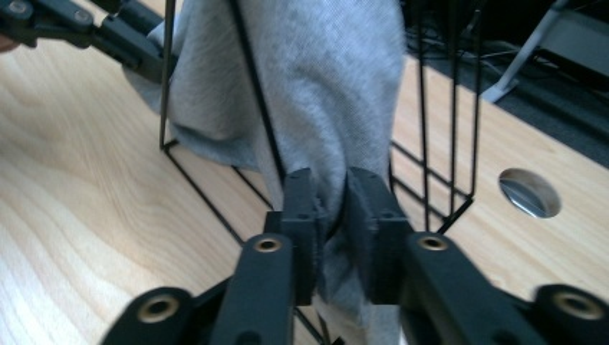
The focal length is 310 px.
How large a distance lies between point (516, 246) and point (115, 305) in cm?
26.6

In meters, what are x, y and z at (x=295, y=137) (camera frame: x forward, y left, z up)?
(0.109, 0.003, 0.012)

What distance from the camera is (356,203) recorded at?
88 millimetres

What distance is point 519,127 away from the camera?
30.8 centimetres

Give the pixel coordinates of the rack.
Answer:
(451, 114)

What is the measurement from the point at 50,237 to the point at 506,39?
2124 millimetres

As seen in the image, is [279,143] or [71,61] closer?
[279,143]

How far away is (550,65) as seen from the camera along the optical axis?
1631 mm

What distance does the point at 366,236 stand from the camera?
78 mm

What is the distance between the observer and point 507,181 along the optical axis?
27.0 cm

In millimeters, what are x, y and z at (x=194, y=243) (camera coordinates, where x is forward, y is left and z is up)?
(203, 71, -47)

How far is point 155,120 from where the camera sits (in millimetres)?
268

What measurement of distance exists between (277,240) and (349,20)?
8.9cm

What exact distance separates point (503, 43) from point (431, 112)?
1835mm

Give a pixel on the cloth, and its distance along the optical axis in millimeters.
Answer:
(338,92), 114 millimeters

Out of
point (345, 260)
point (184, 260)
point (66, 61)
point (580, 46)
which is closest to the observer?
point (345, 260)

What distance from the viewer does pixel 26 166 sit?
0.746 ft

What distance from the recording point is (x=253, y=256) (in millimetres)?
64

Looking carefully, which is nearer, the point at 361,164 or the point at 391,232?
the point at 391,232
